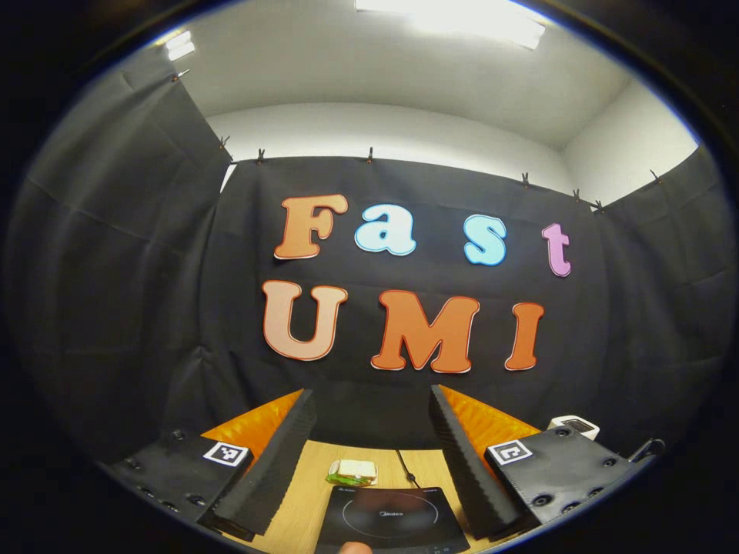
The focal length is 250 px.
(1) So is the spot at pixel 356,136 further from the camera than 100 cm, would you say?
Solution: yes
(2) How do the spot at pixel 516,390 and the spot at pixel 310,141 compare, which is closer to the camera?
Solution: the spot at pixel 516,390
(3) depth of the spot at pixel 356,184
Solution: 100.0 cm
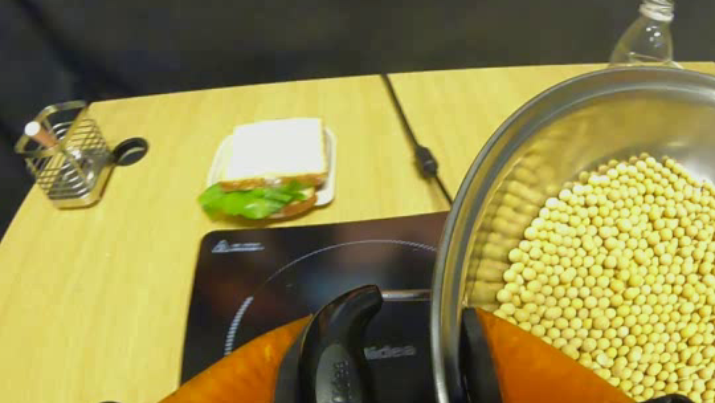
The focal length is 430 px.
(4) So is the spot at pixel 204,41 further from the camera than 98 cm, would you say?
Solution: no
(5) How do the spot at pixel 685,296 and the spot at pixel 604,182 compare, which is closer to the camera?
Solution: the spot at pixel 685,296
(6) depth of the spot at pixel 572,106
Solution: 18.1 cm
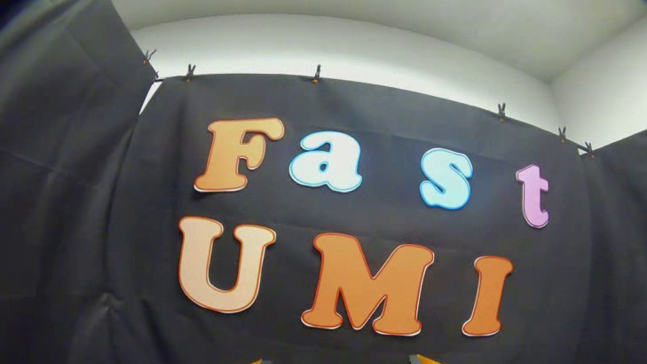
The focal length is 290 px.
(7) So is the spot at pixel 475,311 further from the camera than 100 cm, would you say?
Solution: no
(8) How do the spot at pixel 445,45 and the spot at pixel 99,283 compare, which is closer to the camera?
Solution: the spot at pixel 99,283
(9) depth of the spot at pixel 180,184
Solution: 72.2 cm
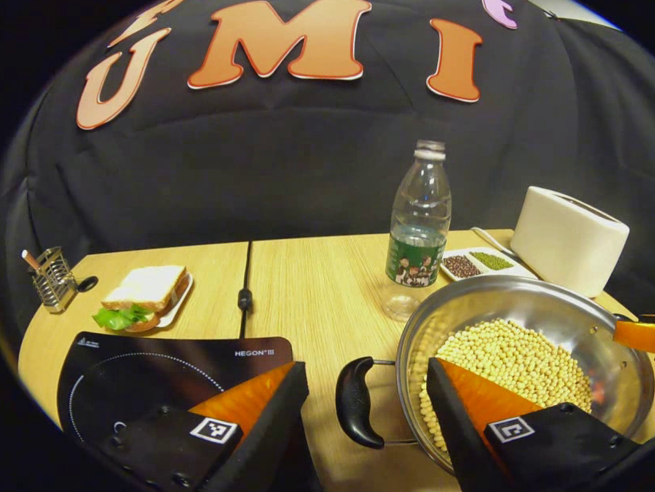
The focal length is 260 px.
(10) So is the spot at pixel 293,214 further from the camera than 80 cm, would you say?
Solution: no
(11) How do the spot at pixel 495,345 and the spot at pixel 174,268 compare, which is closer to the camera?
Solution: the spot at pixel 495,345
(12) depth of the spot at pixel 325,164
Solution: 48.9 cm
